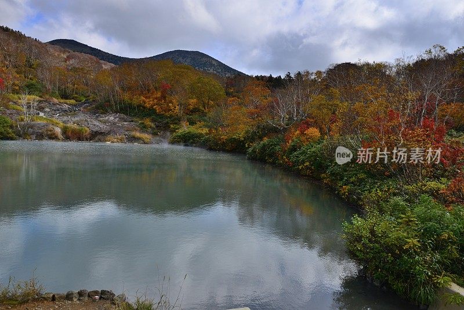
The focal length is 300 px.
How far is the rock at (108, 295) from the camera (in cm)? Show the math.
Opposite edges: (100, 293), (115, 295)
Actual span ≈ 19.7 cm
Span in pixels = √((115 - 100)² + (295 - 293)²) = 15 px
Distance from the camera = focal length · actual span / span in pixels = 300 · 19.7 / 15 = 394.0 cm
